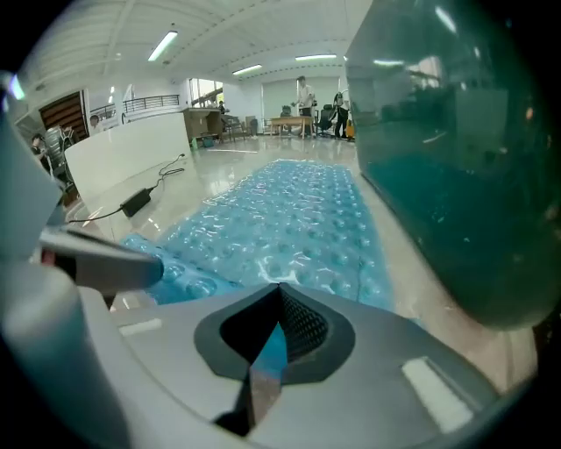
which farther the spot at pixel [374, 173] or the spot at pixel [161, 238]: spot at pixel [374, 173]
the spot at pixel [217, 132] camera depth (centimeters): 222.0
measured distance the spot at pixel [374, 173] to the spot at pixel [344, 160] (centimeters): 44.2
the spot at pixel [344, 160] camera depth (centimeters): 74.1
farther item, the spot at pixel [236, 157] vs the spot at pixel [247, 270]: spot at pixel [236, 157]
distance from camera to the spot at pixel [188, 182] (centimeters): 46.9
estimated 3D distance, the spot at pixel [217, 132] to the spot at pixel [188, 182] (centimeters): 254.7
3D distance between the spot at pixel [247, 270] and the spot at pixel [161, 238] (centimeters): 20.8
